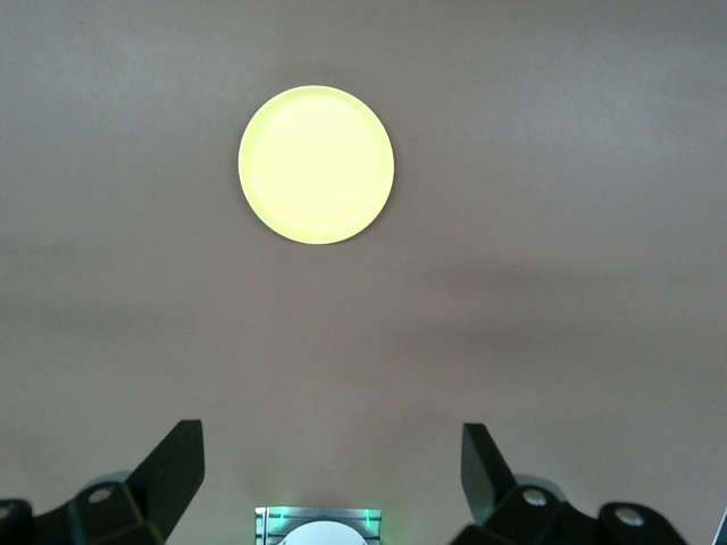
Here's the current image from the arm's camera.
The yellow plate measures 185 millimeters across.
